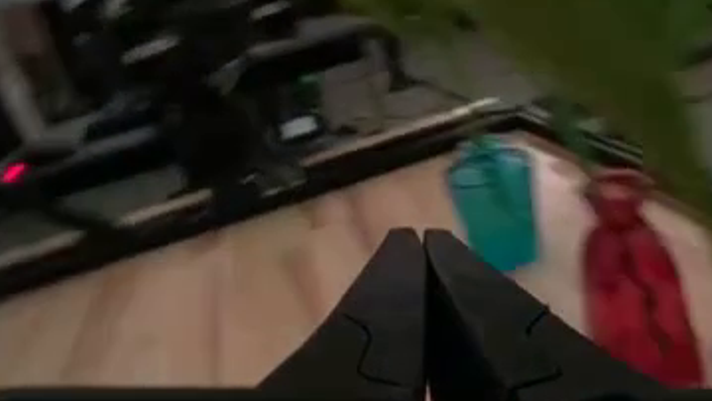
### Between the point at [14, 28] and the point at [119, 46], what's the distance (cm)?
That's roughly 538 cm.

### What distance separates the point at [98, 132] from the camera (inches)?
I'd estimate 46 in.

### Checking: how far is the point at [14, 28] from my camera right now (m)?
5.11 m, roughly.

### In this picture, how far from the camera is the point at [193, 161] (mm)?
748 mm from the camera.

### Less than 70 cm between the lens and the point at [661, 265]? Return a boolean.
True

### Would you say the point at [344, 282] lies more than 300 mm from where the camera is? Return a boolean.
True

